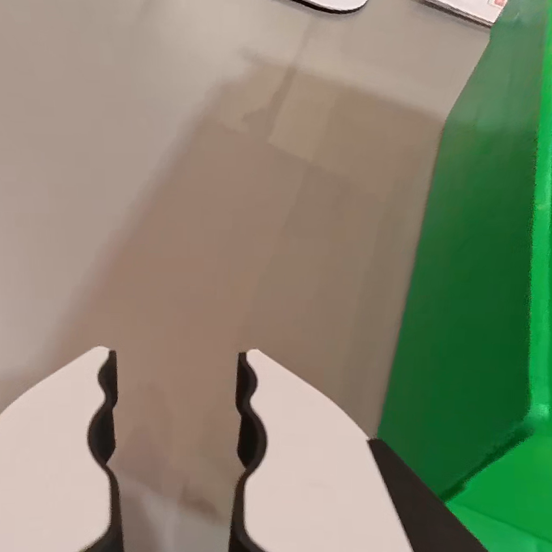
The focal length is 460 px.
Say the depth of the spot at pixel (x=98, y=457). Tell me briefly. It's roughly 8.7 centimetres from the lens.
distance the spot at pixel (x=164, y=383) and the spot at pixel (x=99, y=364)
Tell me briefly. Straight line: 8.1 centimetres.
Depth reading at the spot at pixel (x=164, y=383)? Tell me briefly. The spot at pixel (x=164, y=383) sits about 18.5 centimetres away.
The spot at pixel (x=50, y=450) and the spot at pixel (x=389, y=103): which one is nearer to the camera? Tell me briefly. The spot at pixel (x=50, y=450), by the look of it.
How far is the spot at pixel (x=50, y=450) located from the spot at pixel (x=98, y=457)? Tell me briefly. approx 1.3 centimetres
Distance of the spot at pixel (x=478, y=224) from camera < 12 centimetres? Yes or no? no
